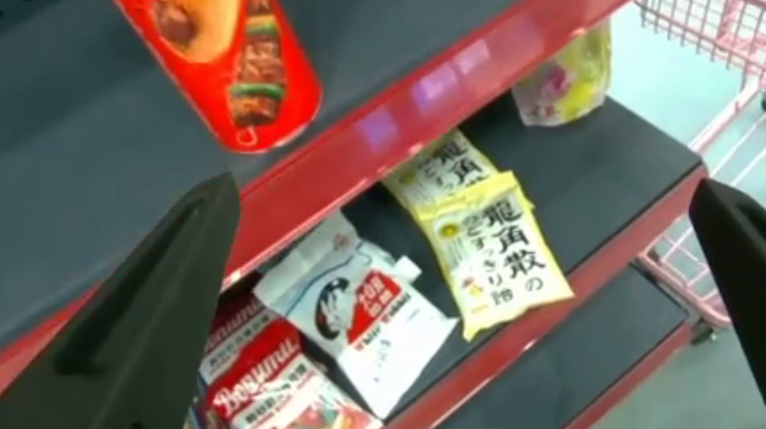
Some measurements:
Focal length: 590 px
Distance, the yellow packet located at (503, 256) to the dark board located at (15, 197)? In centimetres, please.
48.8 centimetres

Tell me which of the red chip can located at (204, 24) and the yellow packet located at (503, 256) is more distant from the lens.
the yellow packet

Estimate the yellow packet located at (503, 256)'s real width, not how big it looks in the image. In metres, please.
0.124 metres

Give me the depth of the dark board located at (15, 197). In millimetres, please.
356 millimetres

